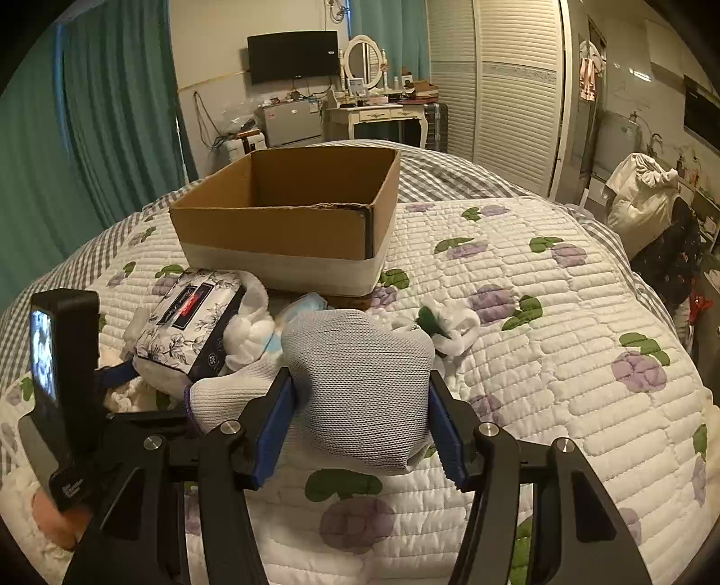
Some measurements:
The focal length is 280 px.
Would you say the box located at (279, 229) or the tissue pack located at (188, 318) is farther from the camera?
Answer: the box
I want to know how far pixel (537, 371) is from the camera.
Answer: 15.9 cm
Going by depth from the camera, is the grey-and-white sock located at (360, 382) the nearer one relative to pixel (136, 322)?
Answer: yep
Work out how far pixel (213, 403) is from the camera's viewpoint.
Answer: 10.9 cm
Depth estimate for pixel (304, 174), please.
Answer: 35.8 cm
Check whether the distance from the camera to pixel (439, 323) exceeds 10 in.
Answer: nope
